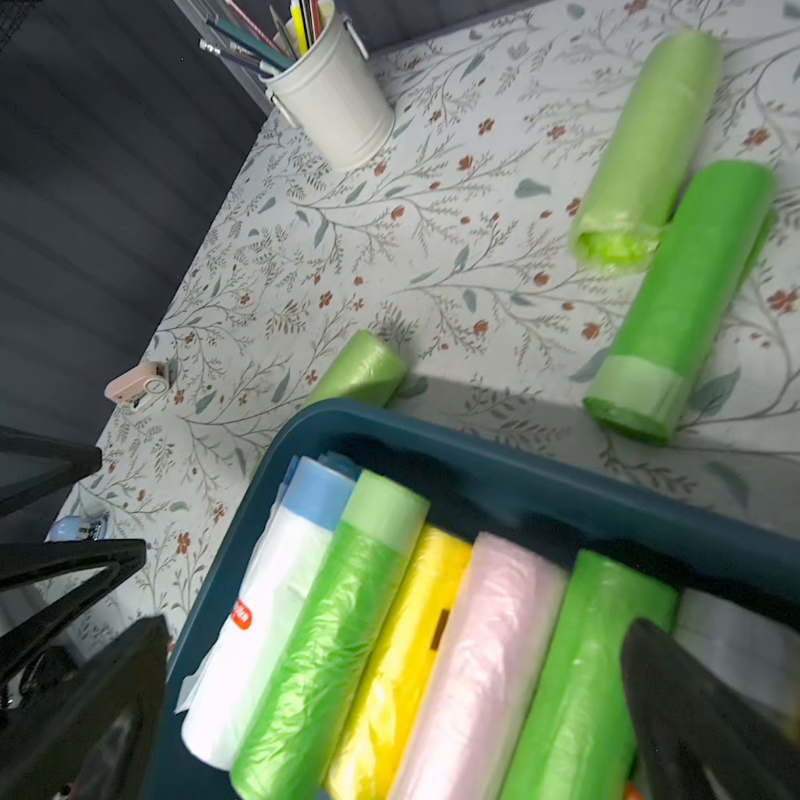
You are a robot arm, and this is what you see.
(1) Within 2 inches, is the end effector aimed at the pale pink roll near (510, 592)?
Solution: No
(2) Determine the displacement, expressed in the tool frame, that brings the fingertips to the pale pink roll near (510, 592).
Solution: 2.0 inches to the right; 3.4 inches down; 3.4 inches forward
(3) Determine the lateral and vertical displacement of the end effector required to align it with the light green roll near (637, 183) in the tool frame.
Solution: 5.4 inches to the right; 2.7 inches up
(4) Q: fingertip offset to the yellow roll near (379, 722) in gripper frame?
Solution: 0.4 inches to the left; 5.9 inches down; 2.7 inches forward
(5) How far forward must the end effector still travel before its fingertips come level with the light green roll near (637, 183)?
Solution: 8.8 inches
